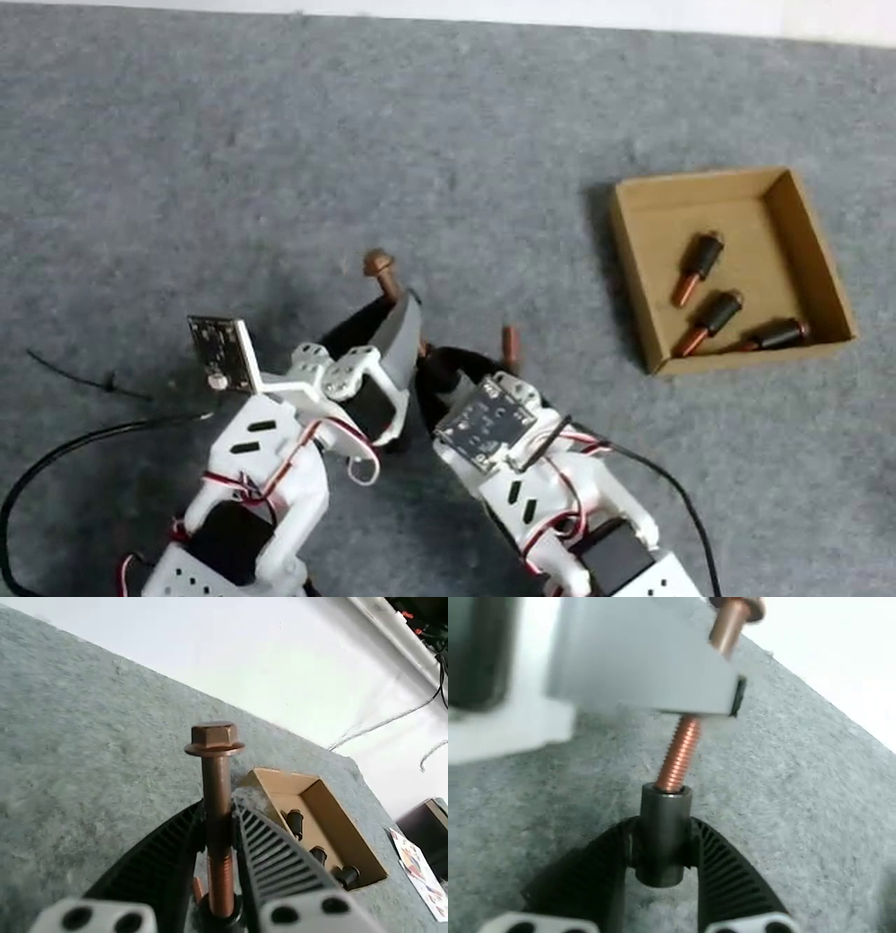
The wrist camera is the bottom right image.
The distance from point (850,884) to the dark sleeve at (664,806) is 8.0 inches.
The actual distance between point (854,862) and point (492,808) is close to 10.6 inches.
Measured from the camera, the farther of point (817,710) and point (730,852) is point (817,710).
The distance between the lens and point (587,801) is 8.3 inches.
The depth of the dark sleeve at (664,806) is 4.5 inches.
